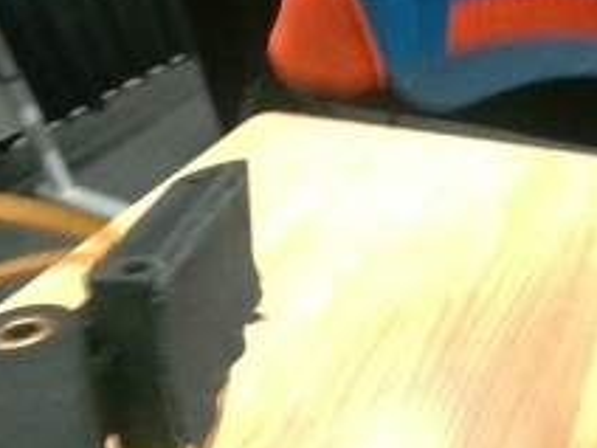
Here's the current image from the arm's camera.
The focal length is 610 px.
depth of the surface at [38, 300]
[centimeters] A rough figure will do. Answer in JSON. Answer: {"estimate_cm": 54}
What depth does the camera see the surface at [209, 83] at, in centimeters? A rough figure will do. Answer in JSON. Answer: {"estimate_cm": 165}
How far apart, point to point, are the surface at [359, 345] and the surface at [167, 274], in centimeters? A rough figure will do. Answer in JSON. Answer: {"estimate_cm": 36}
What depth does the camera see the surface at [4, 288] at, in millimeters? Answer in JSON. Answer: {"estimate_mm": 1663}
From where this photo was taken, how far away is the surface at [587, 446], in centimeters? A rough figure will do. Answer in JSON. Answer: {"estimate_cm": 32}
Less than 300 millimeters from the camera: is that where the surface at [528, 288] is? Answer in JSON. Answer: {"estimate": false}
